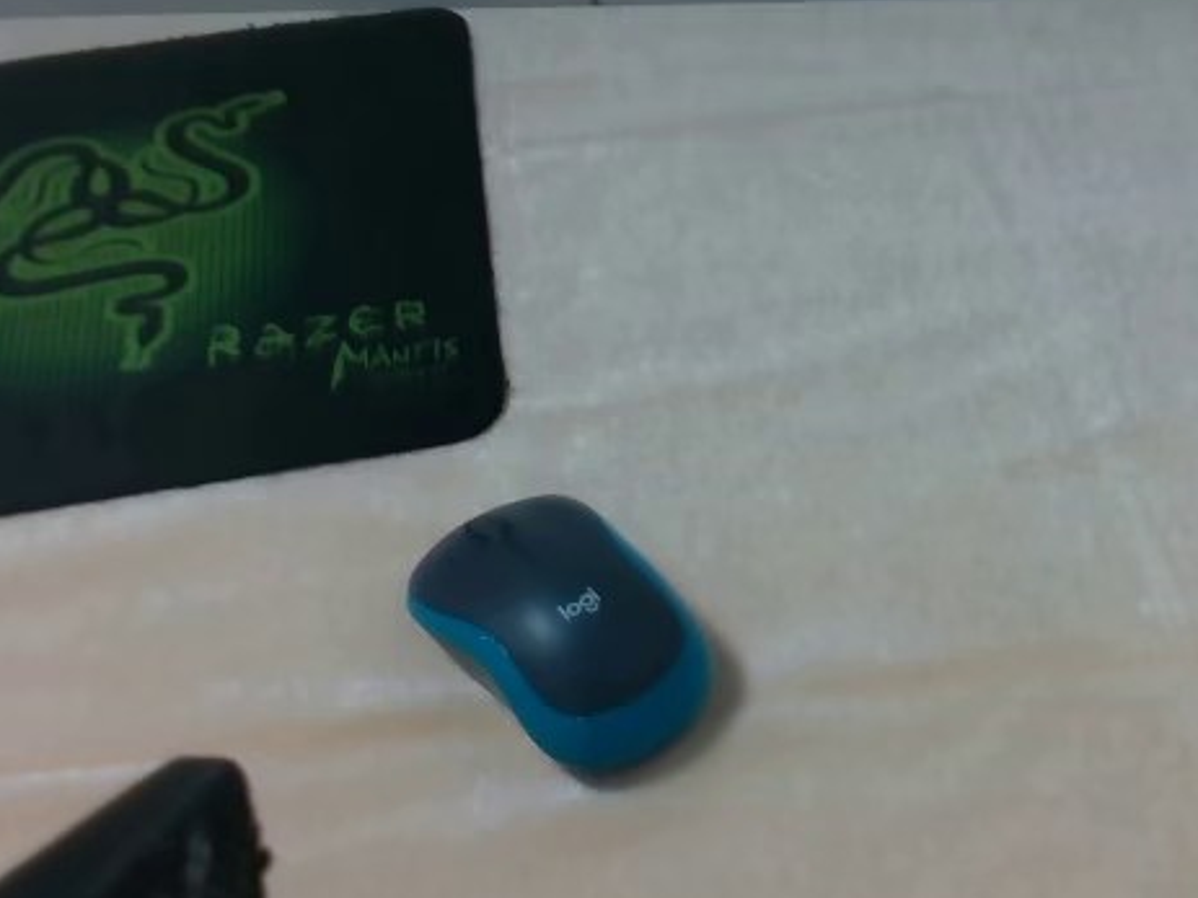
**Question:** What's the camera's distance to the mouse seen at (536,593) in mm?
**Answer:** That's 402 millimetres.

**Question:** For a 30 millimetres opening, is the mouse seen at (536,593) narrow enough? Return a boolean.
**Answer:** False

